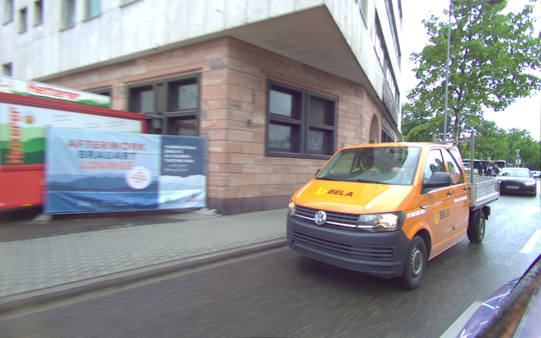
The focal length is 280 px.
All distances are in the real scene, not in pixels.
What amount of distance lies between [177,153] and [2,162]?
3291 mm

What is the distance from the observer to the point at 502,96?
16.5 meters

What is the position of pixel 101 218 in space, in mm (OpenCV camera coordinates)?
(-3834, 1170, 6460)

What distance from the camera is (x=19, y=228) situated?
5.47 meters

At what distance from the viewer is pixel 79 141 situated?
624 centimetres

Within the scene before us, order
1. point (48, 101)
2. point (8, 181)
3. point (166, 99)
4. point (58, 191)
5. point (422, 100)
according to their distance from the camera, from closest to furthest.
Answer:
point (8, 181), point (58, 191), point (48, 101), point (166, 99), point (422, 100)

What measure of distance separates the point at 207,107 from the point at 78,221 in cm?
396

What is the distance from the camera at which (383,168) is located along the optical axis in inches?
204

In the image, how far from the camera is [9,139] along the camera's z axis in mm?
5453

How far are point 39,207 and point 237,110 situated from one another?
16.6 ft

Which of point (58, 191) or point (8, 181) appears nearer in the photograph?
point (8, 181)

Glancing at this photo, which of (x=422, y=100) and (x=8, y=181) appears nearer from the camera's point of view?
(x=8, y=181)

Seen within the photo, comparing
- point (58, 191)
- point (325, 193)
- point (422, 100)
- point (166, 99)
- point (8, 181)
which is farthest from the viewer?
point (422, 100)

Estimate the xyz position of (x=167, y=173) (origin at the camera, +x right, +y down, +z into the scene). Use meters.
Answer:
(-2.48, 0.17, 7.02)

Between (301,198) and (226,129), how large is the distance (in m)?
3.67

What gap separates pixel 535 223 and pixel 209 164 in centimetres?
909

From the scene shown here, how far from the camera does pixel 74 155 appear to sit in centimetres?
616

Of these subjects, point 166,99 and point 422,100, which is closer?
point 166,99

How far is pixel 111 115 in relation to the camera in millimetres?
7332

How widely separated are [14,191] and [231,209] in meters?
4.51

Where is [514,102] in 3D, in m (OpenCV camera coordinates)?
(15.56, -3.84, 17.55)

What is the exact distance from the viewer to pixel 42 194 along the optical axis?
599 cm

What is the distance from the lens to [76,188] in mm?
6220
